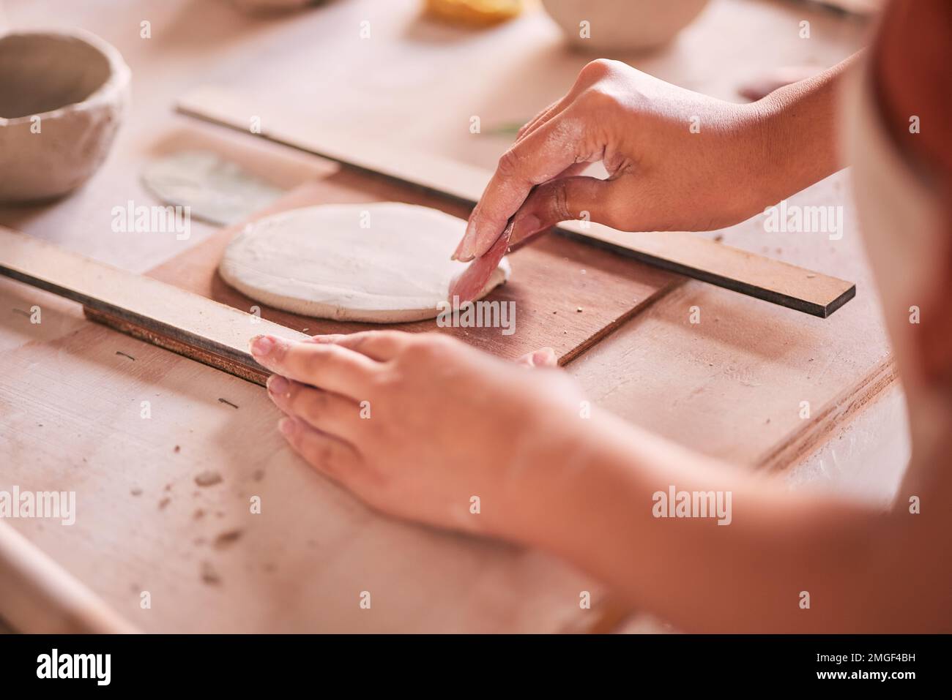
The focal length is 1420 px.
(1) Distance of the wooden work board at (529, 287) from the lens?
Solution: Around 75.4 cm.
(2) Estimate the actual length of the clay disc.
Solution: Around 15.2 cm.
(3) What is the distance between the camera and the wooden guide stick at (591, 233)?
Solution: Around 78.8 cm.
(4) Depth estimate for the clay disc, please.
Solution: Around 75.0 cm.
(5) Judging from the image, how far is the clay disc at (352, 262) from the wooden guide stick at (591, 233)?
Solution: Around 13.6 cm.
